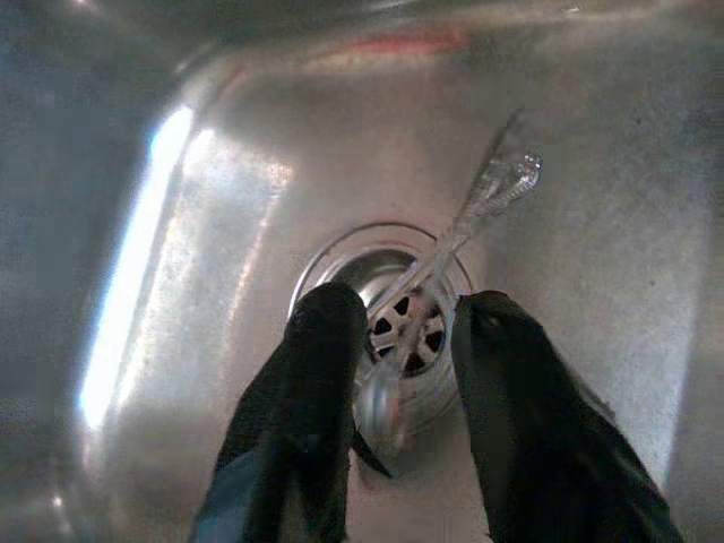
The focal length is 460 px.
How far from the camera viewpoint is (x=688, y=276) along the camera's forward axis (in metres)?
0.17

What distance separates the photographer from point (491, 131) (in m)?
0.21

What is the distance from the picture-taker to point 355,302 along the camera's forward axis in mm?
91

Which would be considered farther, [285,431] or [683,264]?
[683,264]

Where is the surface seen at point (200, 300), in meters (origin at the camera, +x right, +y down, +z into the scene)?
(-0.100, 0.016, 0.275)

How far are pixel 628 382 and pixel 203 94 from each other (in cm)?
28.4

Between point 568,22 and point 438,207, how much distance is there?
0.326 ft

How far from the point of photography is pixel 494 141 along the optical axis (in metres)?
0.21

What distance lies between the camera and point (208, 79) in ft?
0.94

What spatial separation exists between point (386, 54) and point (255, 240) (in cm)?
12.7

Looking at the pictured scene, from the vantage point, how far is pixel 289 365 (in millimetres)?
69

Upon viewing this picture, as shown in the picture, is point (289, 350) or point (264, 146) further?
point (264, 146)

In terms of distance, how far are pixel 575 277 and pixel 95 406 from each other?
28.0 centimetres

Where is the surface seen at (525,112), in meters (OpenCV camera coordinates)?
(0.073, -0.074, 0.208)

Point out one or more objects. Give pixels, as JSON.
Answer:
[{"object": "metal spoon", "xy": [453, 242]}]

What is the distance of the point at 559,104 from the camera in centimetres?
20.0

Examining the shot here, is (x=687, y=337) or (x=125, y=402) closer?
(x=687, y=337)

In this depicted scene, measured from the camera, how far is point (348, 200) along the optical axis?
0.25m
